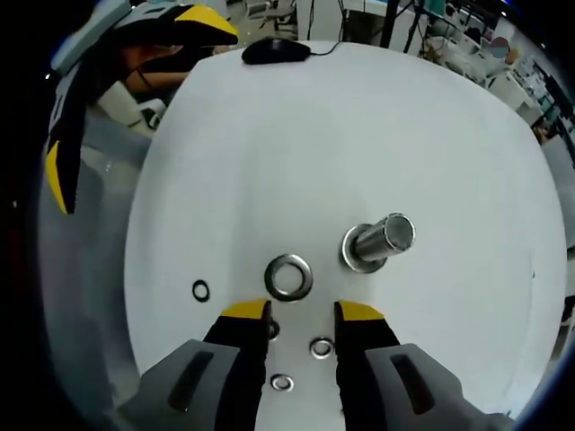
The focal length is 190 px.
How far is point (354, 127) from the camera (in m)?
0.17
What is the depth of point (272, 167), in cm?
16.4
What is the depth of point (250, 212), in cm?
15.4
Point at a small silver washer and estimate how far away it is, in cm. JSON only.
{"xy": [286, 259], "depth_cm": 14.0}
